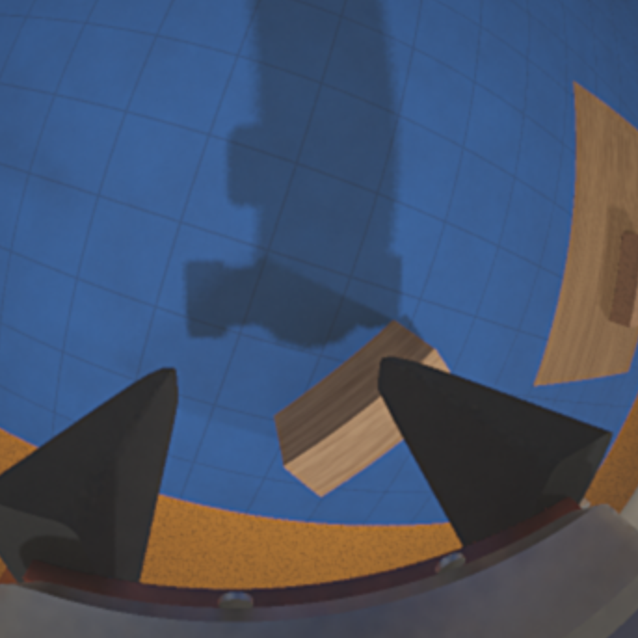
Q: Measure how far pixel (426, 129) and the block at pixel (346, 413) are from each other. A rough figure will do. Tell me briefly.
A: roughly 19 cm
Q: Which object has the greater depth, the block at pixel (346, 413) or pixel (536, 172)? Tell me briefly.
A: Pixel (536, 172).
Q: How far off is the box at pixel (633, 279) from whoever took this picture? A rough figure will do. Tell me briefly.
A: About 29 cm from the camera.
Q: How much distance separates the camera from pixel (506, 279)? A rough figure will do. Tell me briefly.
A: Depth: 26 cm.
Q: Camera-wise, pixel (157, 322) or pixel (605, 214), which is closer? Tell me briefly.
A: Pixel (157, 322), by the look of it.
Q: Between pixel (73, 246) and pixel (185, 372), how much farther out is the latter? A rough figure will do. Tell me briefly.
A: That's about 4 cm.
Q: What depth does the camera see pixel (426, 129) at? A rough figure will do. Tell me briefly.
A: I'd say 21 cm.
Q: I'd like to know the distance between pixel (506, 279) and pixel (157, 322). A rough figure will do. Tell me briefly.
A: Around 26 cm.
